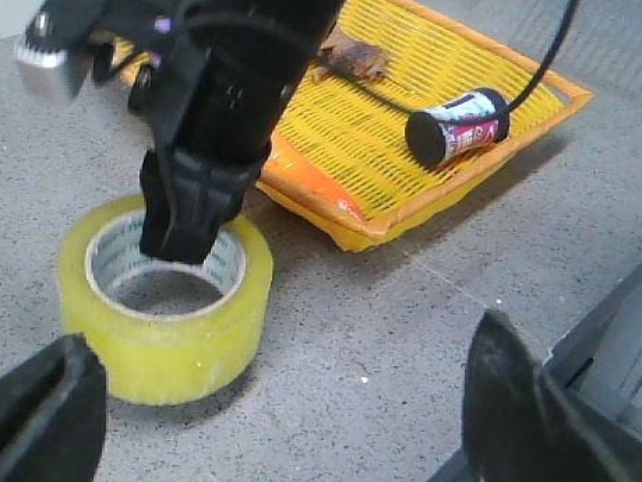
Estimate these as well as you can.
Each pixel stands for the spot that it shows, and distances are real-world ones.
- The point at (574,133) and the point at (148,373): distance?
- Roughly 0.470 m
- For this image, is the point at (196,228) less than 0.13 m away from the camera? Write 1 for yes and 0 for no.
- 0
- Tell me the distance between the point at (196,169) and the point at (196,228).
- Roughly 0.028 m
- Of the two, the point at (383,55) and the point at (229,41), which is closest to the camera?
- The point at (229,41)
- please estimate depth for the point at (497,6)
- Roughly 0.863 m
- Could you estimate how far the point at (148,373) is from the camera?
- Roughly 0.342 m
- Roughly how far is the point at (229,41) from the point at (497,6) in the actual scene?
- Roughly 0.665 m
